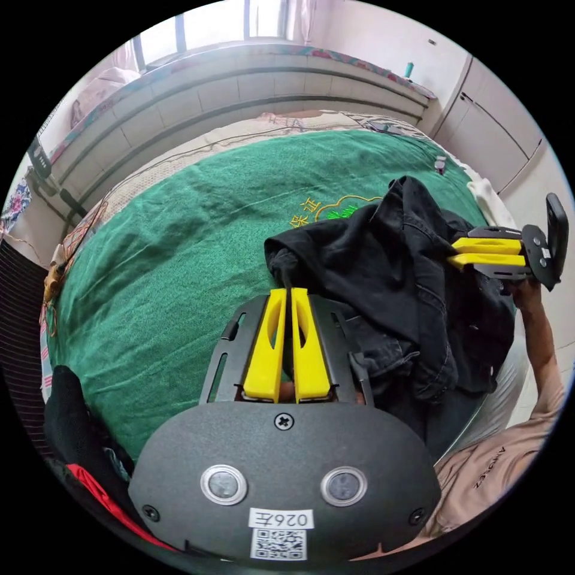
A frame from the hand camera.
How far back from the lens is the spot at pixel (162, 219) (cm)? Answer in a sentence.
From where the picture was taken, the spot at pixel (162, 219) is about 20.2 centimetres away.

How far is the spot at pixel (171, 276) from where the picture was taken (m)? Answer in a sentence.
The spot at pixel (171, 276) sits 0.193 metres from the camera.

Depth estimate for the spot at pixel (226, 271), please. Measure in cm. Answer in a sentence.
In this image, the depth of the spot at pixel (226, 271) is roughly 19.2 centimetres.

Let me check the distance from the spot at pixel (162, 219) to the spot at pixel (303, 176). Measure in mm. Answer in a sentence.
The vector from the spot at pixel (162, 219) to the spot at pixel (303, 176) has a length of 235 millimetres.

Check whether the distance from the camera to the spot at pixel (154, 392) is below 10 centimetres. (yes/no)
no

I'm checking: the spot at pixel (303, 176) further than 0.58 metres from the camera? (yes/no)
no

